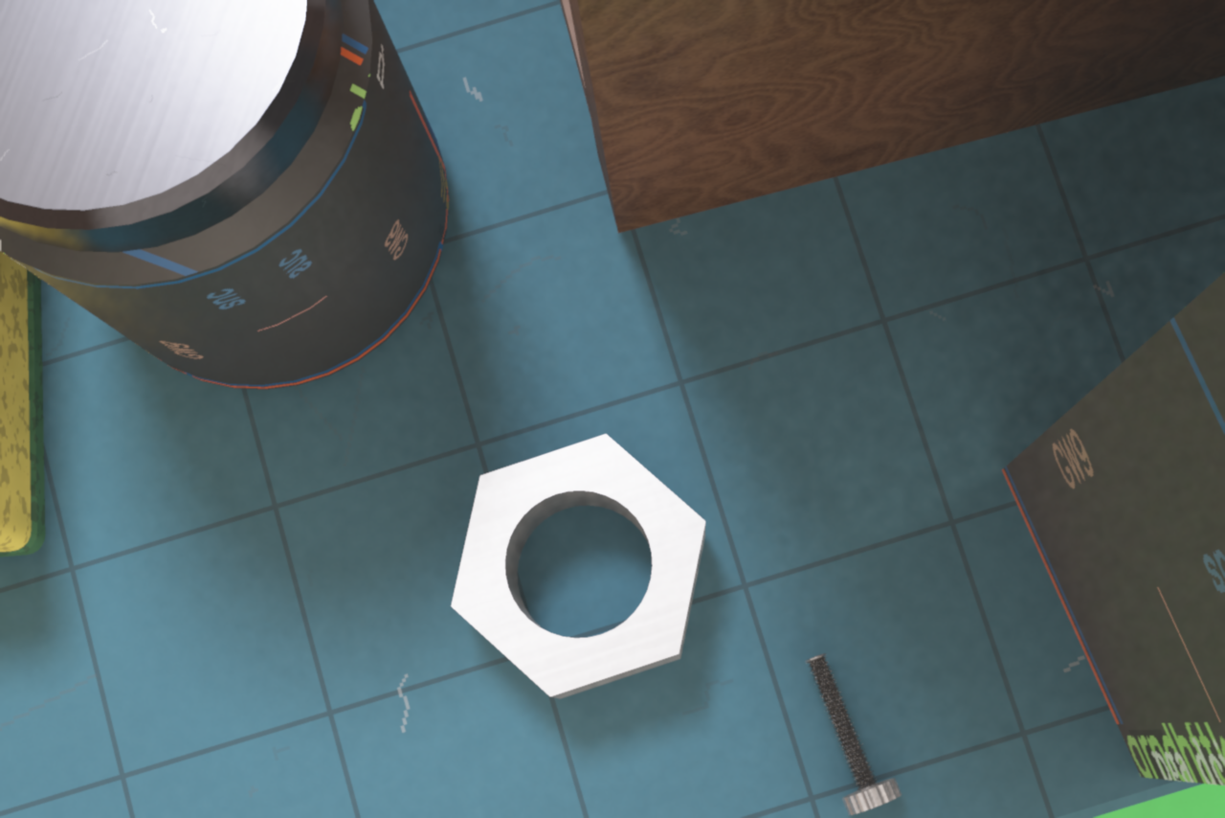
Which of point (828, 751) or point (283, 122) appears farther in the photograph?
point (828, 751)

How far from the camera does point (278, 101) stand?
22.9 cm

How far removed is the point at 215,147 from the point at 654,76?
0.065 meters

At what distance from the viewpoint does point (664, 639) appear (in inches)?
11.64

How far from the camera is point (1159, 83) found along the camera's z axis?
323mm

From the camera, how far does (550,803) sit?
1.024 ft

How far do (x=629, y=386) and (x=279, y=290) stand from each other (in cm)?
7.8

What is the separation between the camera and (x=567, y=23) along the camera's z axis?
0.329 metres

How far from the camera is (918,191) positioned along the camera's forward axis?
12.91 inches

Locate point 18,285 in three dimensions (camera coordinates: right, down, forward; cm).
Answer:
(-10.6, -2.2, 32.1)

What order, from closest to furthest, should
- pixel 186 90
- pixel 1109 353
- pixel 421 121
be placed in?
pixel 186 90, pixel 421 121, pixel 1109 353

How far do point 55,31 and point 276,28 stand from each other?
2.9 centimetres

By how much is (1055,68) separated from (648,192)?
0.071m

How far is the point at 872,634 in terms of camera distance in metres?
0.314

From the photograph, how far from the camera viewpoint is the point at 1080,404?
0.827 feet

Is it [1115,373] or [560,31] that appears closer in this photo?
[1115,373]

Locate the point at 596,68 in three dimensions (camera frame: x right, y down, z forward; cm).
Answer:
(-0.2, -4.7, 24.8)
